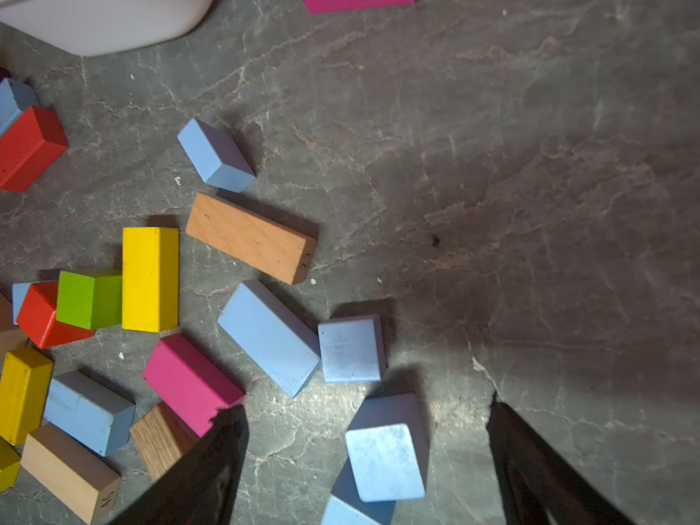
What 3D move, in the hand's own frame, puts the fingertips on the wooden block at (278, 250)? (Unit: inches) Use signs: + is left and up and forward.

(+1.9, +0.8, +3.1)

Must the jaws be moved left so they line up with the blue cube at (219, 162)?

yes

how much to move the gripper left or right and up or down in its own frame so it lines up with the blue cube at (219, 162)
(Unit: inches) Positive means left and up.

(+3.0, +2.4)

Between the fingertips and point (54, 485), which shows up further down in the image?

point (54, 485)

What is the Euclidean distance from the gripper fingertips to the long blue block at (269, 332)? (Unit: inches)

3.2

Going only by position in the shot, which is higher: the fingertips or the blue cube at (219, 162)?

the blue cube at (219, 162)

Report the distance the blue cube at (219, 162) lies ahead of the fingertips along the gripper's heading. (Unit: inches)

3.6

